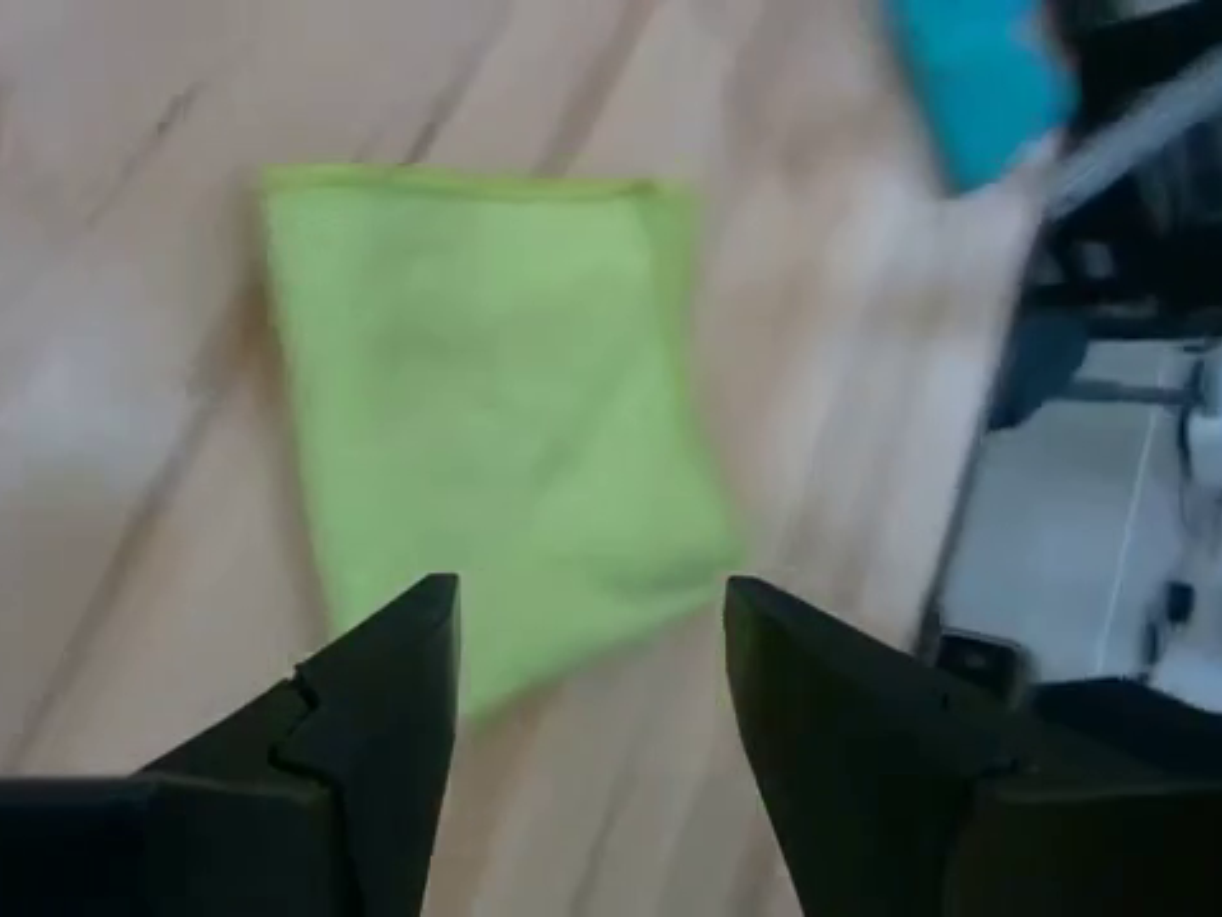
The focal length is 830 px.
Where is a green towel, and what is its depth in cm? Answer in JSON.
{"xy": [479, 294], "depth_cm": 24.4}
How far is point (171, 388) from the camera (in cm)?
19.0
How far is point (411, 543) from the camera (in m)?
0.233
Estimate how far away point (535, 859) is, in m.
0.270
